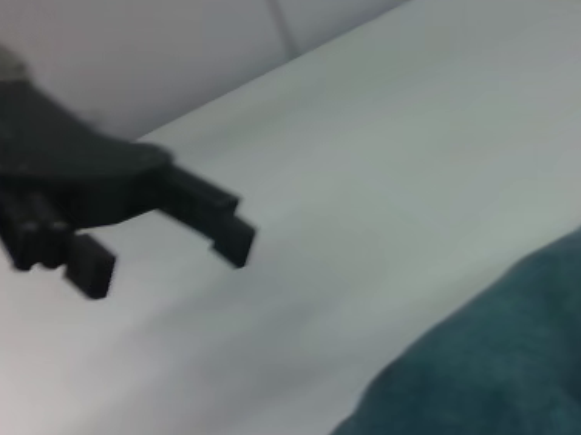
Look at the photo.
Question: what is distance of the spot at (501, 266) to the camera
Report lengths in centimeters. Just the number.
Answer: 48.4

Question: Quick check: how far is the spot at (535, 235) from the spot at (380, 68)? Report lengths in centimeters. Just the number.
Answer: 32.0

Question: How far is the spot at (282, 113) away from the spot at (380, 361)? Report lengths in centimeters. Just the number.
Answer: 36.4

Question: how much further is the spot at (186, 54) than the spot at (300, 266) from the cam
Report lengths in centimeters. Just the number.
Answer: 27.8

